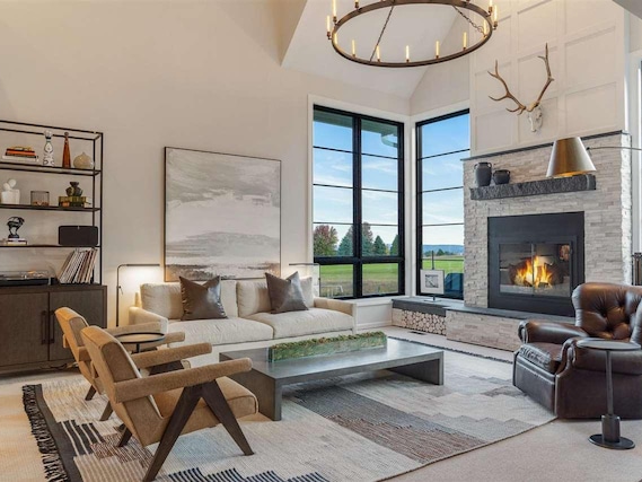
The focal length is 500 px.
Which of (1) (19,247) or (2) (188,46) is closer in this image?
(1) (19,247)

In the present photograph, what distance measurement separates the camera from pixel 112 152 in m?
5.46

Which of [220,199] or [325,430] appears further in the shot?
[220,199]

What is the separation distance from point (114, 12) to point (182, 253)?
2737 millimetres

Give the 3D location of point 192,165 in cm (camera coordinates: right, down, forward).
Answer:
(-152, -89, 593)

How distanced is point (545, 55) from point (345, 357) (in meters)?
4.39

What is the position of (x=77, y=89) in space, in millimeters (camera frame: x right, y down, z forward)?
(-2557, -1586, 5290)

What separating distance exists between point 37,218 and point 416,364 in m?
3.98

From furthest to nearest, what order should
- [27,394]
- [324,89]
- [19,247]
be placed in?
[324,89] → [19,247] → [27,394]

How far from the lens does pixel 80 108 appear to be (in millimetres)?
5310

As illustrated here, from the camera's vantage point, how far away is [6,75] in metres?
4.93

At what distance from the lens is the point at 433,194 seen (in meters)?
7.90

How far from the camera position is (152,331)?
3.99 m

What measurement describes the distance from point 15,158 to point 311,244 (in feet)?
11.8

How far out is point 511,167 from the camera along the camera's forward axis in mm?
6391

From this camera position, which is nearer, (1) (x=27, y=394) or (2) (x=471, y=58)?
(1) (x=27, y=394)

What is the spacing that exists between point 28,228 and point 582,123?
6.03 m

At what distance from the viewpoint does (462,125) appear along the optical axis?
7.46 metres

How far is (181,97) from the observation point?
5920 millimetres

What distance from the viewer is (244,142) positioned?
6399 mm

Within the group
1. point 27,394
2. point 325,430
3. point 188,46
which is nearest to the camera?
point 325,430

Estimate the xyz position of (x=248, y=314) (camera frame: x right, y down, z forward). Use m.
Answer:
(-0.85, 0.86, 5.91)

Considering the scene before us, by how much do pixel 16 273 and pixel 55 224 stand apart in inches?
24.8
